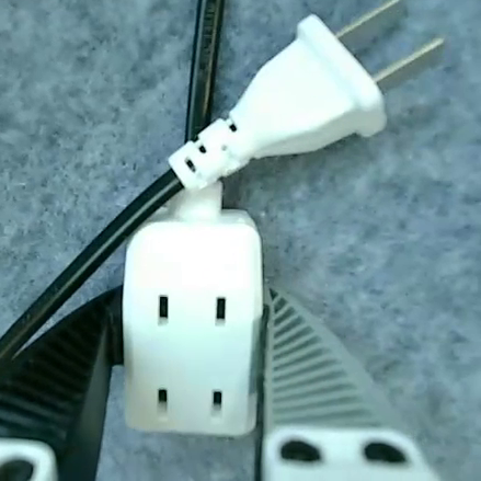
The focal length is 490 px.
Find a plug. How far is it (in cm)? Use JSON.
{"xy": [313, 96], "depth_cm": 9.1}
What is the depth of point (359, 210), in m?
0.11
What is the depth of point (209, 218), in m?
0.10
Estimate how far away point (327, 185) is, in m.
0.11
